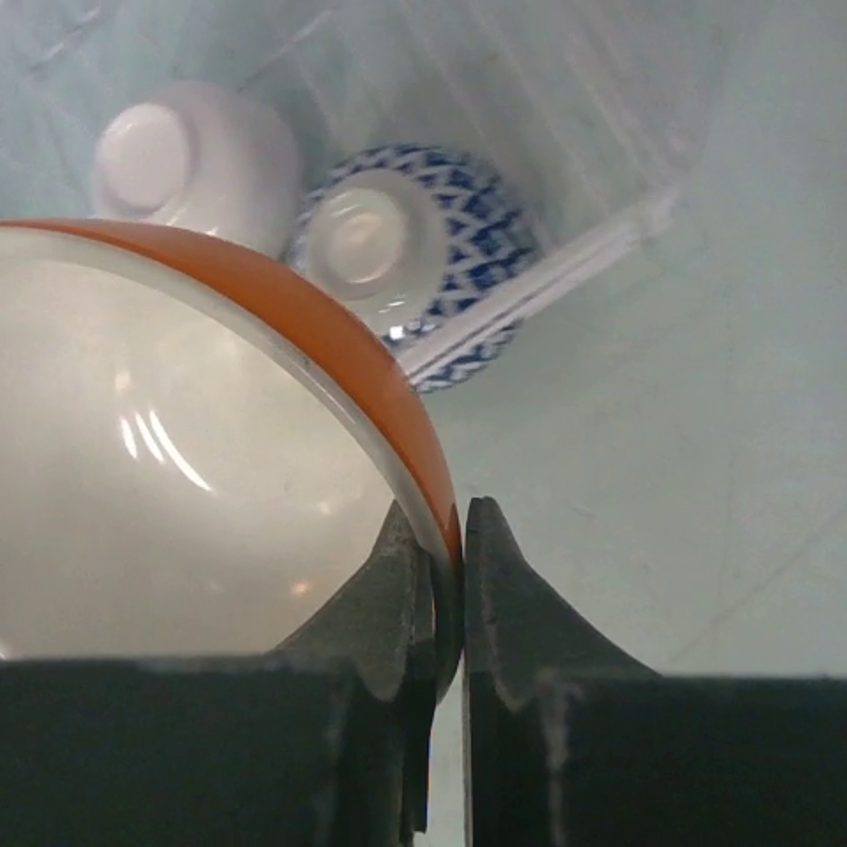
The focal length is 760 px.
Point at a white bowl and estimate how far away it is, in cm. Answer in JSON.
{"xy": [194, 157], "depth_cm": 34.2}
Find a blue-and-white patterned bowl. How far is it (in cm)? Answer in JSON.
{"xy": [412, 239], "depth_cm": 30.0}
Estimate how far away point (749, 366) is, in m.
0.33
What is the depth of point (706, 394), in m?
0.33
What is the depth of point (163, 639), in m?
0.17
